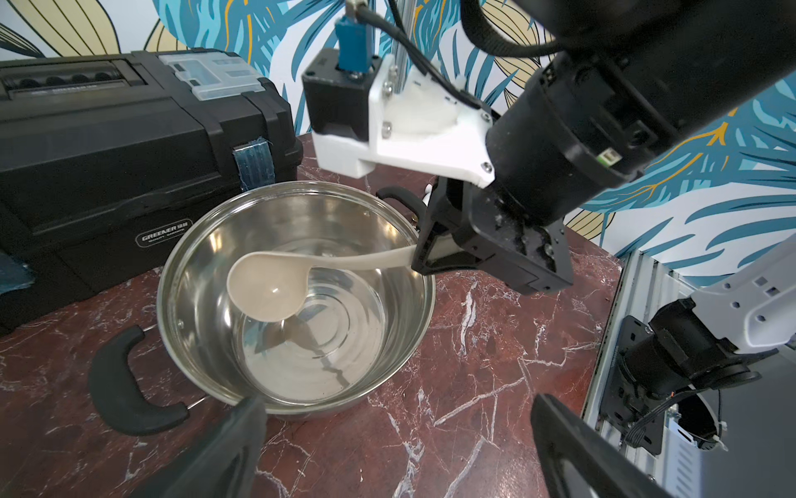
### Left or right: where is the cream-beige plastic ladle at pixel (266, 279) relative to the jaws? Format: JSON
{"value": "left"}

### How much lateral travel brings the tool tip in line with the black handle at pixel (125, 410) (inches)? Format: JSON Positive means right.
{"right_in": -7}

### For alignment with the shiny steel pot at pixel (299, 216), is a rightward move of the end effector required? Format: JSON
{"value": false}

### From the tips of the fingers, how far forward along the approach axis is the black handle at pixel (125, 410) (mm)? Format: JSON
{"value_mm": 54}

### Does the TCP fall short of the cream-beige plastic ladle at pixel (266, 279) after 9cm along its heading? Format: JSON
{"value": true}

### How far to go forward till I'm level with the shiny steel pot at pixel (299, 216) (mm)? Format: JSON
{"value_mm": 290}

